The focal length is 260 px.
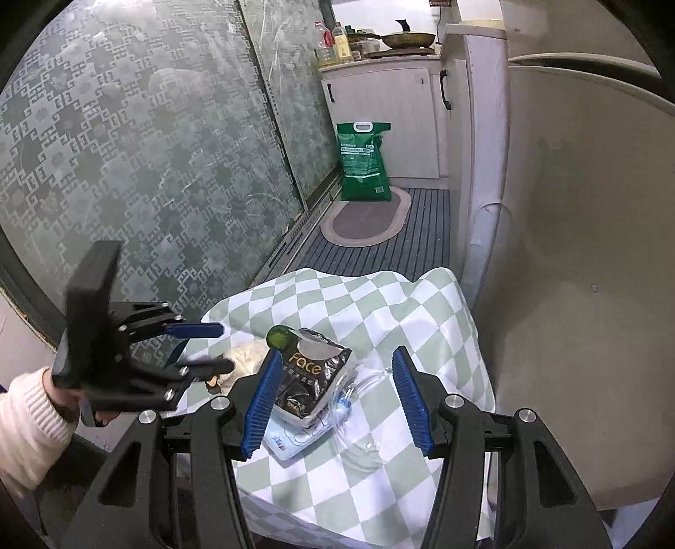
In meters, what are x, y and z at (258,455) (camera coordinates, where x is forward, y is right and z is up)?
(0.176, -0.066, -0.143)

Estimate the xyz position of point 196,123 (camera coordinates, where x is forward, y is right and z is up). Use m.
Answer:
(0.513, -0.369, 0.425)

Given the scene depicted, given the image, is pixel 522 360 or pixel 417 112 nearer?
pixel 522 360

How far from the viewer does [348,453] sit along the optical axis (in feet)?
0.551

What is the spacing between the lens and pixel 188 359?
25.5cm

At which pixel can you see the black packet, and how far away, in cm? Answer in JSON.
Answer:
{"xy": [310, 376], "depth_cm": 19.0}

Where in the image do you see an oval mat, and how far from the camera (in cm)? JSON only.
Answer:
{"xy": [366, 220], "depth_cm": 117.6}

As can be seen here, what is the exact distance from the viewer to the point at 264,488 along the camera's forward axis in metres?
0.146

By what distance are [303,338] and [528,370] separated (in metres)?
0.233

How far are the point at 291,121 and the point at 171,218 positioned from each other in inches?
28.11

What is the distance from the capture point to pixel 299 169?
105.6 cm

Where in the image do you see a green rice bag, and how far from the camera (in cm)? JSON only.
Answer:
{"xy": [364, 163], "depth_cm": 118.2}

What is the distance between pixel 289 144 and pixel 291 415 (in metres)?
1.006

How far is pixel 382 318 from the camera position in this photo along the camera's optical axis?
23.7 centimetres

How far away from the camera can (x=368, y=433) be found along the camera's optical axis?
0.175 meters

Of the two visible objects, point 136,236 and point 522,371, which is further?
point 136,236

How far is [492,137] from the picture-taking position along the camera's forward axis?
12.01 inches

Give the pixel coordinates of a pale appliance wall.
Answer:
[582, 254]

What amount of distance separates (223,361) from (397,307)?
17.1cm

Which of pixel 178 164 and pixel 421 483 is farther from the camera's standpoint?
pixel 178 164

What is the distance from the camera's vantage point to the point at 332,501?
13.7 centimetres
